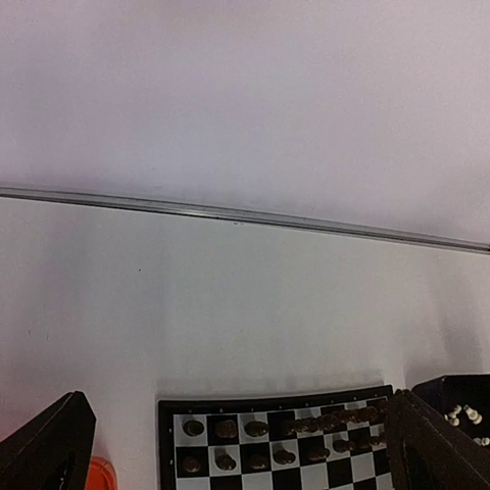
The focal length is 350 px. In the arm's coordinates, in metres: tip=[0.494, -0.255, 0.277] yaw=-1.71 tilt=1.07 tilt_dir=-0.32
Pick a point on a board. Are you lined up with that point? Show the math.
Board: pixel (360, 469)
Where the gripper would land, going straight down: (154, 437)
Gap right in the image ≈ 0.224 m
Gap up in the image ≈ -0.041 m
Image right, in the arm's axes = (cos(yaw), sin(yaw)) = (cos(-1.71), sin(-1.71)) = (-0.139, -0.990)
Image up, in the arm's axes = (-sin(yaw), cos(yaw)) = (0.990, -0.139)
Move = gap right × image right + gap up × image up = 0.224 × (-0.139, -0.990) + (-0.041) × (0.990, -0.139) = (-0.072, -0.216) m
New position = tip + move = (0.494, -0.255) + (-0.072, -0.216) = (0.422, -0.471) m
Length of the move = √((-0.072)² + (-0.216)²) = 0.228 m
Lined up (within 0.02 m)? 0.228 ≥ 0.02, so no
